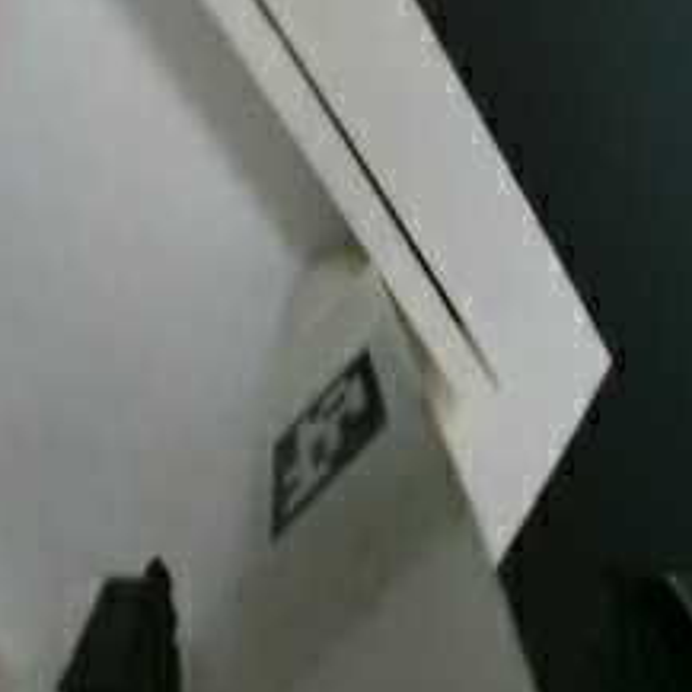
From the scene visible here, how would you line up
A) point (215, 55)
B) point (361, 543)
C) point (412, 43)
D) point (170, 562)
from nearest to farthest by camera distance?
point (361, 543), point (412, 43), point (215, 55), point (170, 562)

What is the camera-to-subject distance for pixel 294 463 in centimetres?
8.2

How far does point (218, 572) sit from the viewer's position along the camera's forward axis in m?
0.148

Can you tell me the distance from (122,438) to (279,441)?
0.070 m

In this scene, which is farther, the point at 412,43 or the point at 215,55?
the point at 215,55

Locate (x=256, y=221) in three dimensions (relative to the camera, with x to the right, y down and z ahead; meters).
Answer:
(-0.023, -0.018, 0.132)

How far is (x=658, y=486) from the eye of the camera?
162mm

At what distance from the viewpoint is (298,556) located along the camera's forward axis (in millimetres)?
68

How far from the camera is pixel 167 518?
14.4 centimetres

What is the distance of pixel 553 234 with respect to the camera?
144mm

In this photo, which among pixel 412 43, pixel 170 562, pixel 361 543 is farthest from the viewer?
pixel 170 562

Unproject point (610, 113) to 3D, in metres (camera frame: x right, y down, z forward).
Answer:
(0.073, -0.036, 0.139)

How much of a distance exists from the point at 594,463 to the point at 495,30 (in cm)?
8.2

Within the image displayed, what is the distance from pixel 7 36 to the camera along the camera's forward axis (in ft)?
0.390

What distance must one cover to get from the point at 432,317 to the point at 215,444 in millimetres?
66

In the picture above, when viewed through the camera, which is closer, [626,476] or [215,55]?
[215,55]

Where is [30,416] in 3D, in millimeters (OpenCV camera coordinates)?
(-84, 11, 136)

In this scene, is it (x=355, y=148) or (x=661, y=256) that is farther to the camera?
(x=661, y=256)

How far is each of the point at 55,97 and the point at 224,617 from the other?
0.297 ft

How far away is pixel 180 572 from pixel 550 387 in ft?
0.345

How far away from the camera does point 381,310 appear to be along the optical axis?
93 millimetres

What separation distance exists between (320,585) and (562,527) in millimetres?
124

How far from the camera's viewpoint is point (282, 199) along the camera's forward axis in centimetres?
13.2
